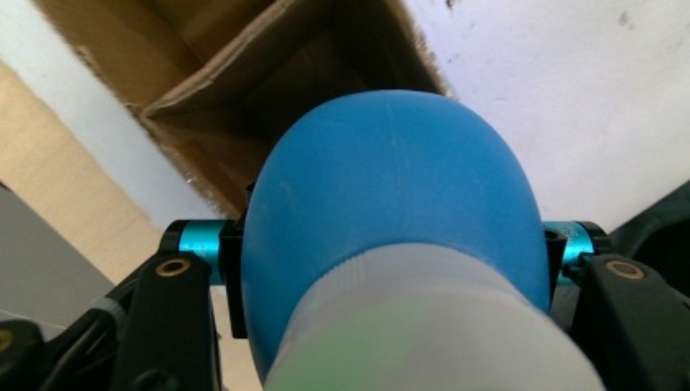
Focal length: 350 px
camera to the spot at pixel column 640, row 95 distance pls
It's 30cm away.
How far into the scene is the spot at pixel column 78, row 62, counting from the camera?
About 27cm from the camera.
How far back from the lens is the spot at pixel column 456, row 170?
Close to 9cm.
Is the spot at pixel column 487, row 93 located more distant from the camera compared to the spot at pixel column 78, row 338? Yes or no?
Yes
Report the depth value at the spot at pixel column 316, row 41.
Maybe 27cm.
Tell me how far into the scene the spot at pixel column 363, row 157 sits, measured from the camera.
About 9cm.
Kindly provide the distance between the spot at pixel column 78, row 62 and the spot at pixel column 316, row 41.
Roughly 18cm.
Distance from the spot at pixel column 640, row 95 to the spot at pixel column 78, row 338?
Around 40cm.
